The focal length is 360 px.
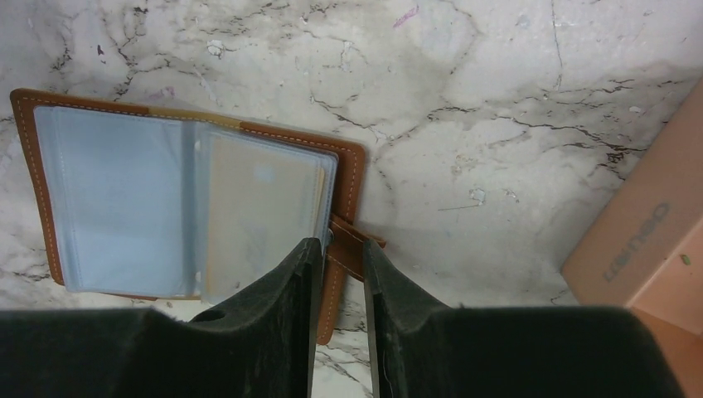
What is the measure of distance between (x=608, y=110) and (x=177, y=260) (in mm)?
202

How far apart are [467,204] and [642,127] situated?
6.8 cm

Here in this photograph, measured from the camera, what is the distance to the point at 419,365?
0.041m

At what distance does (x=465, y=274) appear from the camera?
16.5cm

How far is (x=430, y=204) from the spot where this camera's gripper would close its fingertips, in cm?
4.4

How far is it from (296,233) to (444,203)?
67mm

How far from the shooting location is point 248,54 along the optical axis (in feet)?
0.506

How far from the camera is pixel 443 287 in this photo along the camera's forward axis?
0.557ft

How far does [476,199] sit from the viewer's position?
153 millimetres

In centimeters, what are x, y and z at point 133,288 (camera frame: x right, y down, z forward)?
(-11.6, 4.6, 18.7)

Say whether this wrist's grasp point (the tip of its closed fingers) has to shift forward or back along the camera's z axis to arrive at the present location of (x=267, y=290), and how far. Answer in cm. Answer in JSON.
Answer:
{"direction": "back", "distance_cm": 6.0}

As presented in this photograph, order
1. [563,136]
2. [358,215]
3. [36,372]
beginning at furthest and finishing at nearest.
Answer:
1. [358,215]
2. [563,136]
3. [36,372]

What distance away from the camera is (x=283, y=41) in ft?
0.490

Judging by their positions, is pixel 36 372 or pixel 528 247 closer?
pixel 36 372

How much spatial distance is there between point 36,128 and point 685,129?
25.5 cm

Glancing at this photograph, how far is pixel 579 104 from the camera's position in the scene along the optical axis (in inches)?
5.23

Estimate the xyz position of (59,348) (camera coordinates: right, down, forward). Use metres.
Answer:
(-0.026, 0.013, 0.032)

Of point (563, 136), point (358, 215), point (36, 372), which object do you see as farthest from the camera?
point (358, 215)

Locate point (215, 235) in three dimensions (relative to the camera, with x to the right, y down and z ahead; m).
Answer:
(-0.067, 0.017, 0.175)

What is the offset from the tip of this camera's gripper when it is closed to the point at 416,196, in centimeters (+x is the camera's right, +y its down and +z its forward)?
(3.3, -2.1, 0.9)

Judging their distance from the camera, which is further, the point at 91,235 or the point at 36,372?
the point at 91,235

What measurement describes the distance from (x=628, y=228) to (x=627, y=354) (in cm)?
11.8

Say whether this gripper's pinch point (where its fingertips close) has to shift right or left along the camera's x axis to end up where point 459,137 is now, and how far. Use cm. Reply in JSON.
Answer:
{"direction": "right", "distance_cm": 4.8}

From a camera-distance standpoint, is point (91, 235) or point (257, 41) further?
point (91, 235)

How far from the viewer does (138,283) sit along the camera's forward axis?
0.186 m

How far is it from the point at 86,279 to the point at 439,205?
0.181 meters

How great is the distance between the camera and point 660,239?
108mm
